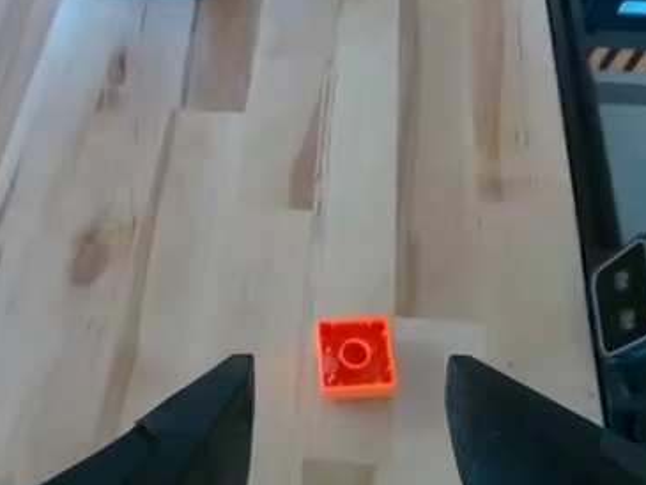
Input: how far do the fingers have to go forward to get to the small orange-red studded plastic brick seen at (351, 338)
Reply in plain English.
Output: The approach depth from the fingertips to the small orange-red studded plastic brick seen at (351, 338) is about 130 millimeters.
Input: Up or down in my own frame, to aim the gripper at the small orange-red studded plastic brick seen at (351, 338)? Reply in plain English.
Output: To aim directly at the small orange-red studded plastic brick seen at (351, 338), the end effector must shift, in its own frame, down.
